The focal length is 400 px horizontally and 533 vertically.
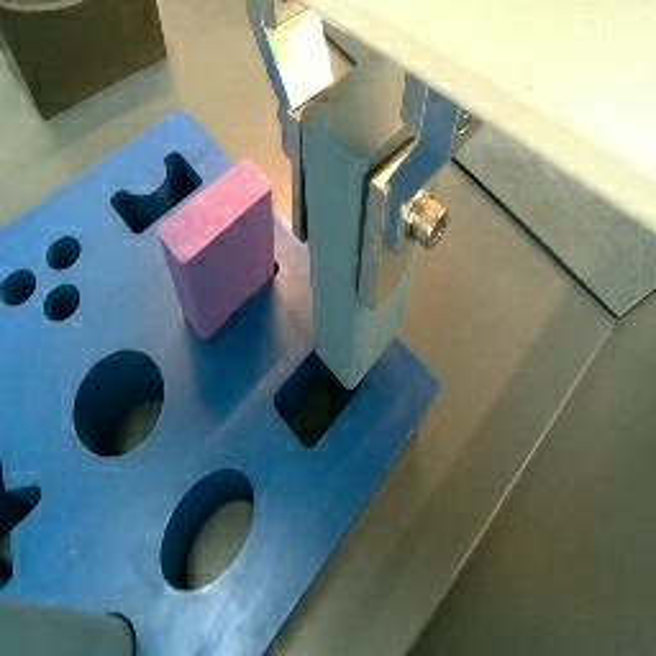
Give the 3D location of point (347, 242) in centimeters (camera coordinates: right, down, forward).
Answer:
(0.9, -2.3, 13.8)

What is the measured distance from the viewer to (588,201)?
0.998 ft

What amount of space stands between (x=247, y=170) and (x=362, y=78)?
8.0 centimetres

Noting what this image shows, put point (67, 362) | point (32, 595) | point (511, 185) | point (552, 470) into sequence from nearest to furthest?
point (32, 595) → point (67, 362) → point (552, 470) → point (511, 185)

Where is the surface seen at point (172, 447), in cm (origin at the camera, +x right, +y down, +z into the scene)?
(-7.0, 4.2, 19.0)

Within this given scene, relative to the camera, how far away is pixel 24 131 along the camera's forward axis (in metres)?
0.332

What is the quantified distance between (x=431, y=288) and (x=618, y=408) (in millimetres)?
127

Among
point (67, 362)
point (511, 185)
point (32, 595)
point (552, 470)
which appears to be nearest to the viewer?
point (32, 595)

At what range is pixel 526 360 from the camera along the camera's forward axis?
280 millimetres

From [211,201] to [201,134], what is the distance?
0.362 feet

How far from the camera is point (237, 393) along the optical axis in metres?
0.203

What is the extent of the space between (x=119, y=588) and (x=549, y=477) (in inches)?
8.75

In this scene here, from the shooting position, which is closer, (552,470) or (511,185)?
(552,470)

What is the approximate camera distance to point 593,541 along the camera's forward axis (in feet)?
0.559

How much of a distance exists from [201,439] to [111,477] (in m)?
0.041

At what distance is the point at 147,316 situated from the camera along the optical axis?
21.6 cm

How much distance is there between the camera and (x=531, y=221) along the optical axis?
0.324m

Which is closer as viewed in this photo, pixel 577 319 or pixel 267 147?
pixel 577 319

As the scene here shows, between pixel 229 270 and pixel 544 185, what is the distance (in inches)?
10.37

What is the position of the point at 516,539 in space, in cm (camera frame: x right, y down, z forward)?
(10.3, 8.2, 20.9)

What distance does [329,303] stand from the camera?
0.575ft

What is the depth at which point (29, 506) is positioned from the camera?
7.29 inches
